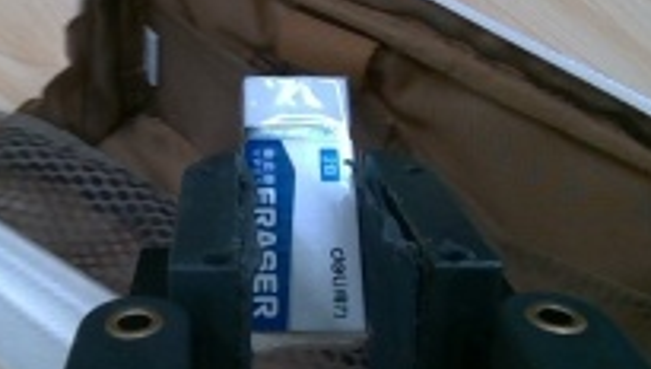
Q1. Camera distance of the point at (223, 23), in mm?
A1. 190 mm

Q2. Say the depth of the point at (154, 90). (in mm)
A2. 229 mm

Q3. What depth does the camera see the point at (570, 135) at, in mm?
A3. 162 mm

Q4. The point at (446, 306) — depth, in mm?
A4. 75 mm

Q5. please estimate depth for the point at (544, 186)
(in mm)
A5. 173 mm

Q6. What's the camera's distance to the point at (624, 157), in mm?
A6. 158 mm

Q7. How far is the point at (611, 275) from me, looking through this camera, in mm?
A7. 176 mm

